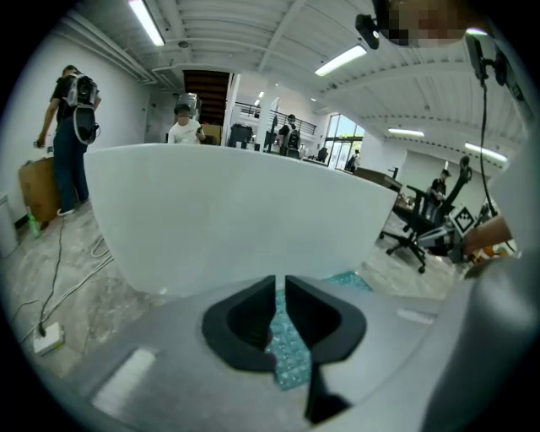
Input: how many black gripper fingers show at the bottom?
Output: There are two black gripper fingers.
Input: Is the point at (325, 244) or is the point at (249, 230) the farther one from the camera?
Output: That's the point at (325, 244).
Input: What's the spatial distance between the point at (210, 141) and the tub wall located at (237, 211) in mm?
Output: roughly 2611mm
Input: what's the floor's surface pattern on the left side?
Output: grey, marble-like mottling
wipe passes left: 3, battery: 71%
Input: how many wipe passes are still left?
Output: There are 3 wipe passes left.
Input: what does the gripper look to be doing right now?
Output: handling a teal textured cloth or mat
